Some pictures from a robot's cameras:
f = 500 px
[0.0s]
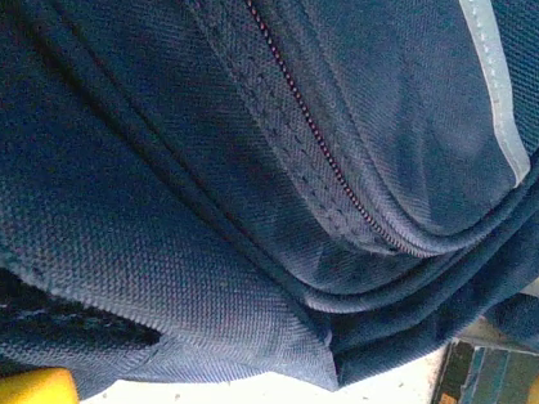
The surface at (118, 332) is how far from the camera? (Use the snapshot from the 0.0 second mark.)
0.097 meters
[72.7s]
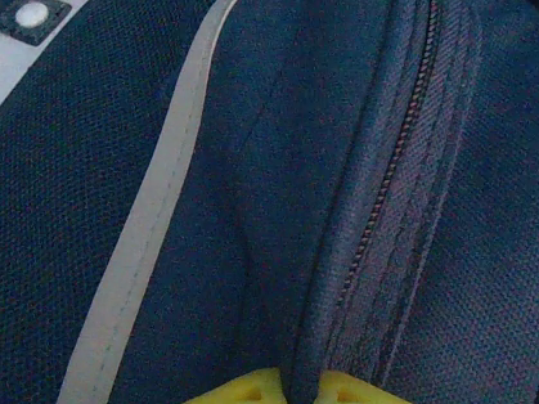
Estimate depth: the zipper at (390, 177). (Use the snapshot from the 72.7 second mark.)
0.086 meters
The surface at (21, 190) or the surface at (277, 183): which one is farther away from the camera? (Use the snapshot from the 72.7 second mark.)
the surface at (21, 190)
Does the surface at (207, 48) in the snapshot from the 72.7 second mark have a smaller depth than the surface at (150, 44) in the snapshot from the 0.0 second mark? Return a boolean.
false
